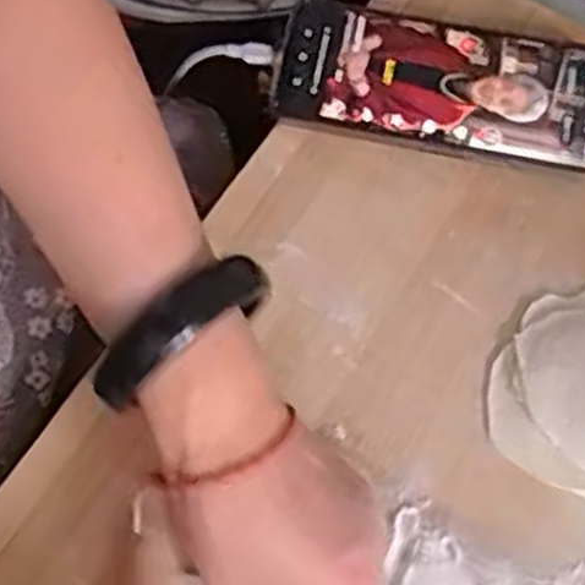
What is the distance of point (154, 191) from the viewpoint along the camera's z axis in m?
0.319

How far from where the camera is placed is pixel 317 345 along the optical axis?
445 mm

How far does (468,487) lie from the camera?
1.401 ft

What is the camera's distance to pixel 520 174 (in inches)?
18.81

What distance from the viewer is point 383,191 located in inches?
18.67

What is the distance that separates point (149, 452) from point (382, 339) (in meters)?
0.121

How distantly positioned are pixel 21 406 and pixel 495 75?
290 mm

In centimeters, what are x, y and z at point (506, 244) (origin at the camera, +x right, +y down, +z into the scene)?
(10.2, -2.4, 46.8)

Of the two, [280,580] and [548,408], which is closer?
[280,580]

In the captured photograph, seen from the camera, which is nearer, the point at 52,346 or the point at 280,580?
the point at 280,580

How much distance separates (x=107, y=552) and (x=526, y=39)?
12.90 inches

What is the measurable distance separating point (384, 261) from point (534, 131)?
0.101 metres

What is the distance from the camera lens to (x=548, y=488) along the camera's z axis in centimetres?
42.9

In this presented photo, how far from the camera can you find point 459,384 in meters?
0.443

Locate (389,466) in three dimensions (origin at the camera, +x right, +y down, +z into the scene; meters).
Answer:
(0.041, 0.074, 0.424)

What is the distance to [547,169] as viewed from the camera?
0.479m

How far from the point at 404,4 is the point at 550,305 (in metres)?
0.187

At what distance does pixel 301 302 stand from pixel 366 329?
0.033 metres

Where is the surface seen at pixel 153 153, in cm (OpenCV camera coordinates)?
(-4.8, -4.8, 32.1)

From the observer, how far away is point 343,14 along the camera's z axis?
0.500 m

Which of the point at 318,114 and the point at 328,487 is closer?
the point at 328,487
